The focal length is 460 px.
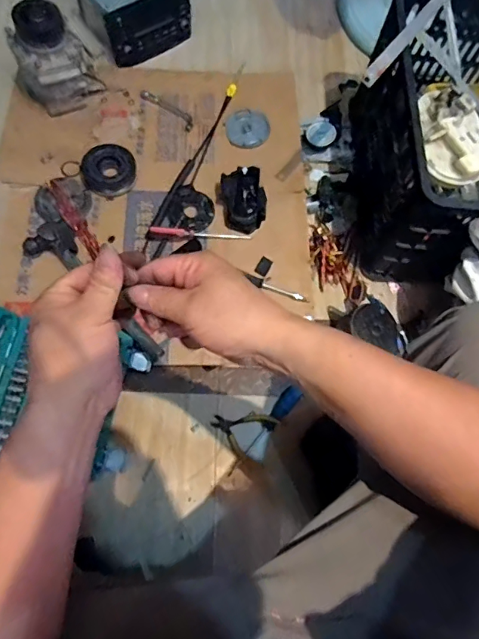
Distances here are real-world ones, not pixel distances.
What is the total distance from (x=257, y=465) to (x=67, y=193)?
625 mm

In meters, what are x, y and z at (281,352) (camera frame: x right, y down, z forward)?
(0.030, 0.023, 0.330)

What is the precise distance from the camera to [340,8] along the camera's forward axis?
1197 millimetres

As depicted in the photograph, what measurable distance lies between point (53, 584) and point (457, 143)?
777mm

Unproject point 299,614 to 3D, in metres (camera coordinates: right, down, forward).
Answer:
(0.053, 0.258, 0.407)

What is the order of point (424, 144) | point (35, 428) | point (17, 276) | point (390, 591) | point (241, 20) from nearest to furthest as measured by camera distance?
1. point (35, 428)
2. point (390, 591)
3. point (424, 144)
4. point (17, 276)
5. point (241, 20)

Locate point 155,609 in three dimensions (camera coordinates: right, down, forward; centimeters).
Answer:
(-7.2, 24.9, 40.2)

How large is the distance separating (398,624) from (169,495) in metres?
0.445

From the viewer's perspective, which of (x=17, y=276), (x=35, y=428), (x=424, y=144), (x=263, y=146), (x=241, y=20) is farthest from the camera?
(x=241, y=20)

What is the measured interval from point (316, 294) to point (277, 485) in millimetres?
359

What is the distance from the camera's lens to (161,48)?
1064mm

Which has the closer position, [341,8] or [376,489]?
[376,489]

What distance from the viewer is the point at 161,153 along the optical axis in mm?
973

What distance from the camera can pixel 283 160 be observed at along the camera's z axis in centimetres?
99.2

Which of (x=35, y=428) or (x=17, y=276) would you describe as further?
(x=17, y=276)

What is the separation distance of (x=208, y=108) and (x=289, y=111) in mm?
186

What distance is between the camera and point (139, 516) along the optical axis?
2.417 ft

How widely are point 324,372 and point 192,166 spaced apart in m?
0.732

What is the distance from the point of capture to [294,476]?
0.775 meters

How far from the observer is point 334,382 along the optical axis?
0.330 m

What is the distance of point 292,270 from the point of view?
895 mm

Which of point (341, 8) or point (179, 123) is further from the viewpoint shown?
point (341, 8)

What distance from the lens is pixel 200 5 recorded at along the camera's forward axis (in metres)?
1.149
